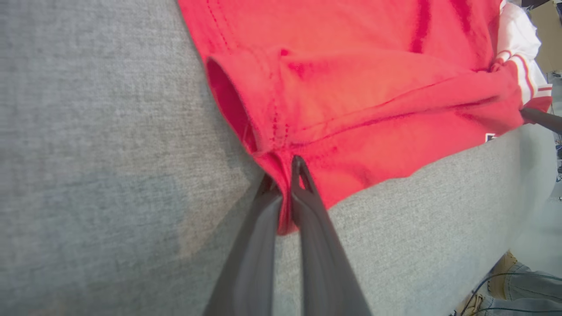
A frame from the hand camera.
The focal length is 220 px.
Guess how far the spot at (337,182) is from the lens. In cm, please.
About 11.3 centimetres.
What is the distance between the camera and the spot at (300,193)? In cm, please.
About 8.0 centimetres.
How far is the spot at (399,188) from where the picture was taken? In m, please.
About 0.139 metres.
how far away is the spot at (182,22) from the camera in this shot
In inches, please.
About 3.5 inches.
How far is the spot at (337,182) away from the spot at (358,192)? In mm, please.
About 19 millimetres.
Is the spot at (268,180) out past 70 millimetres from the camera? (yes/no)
Yes.
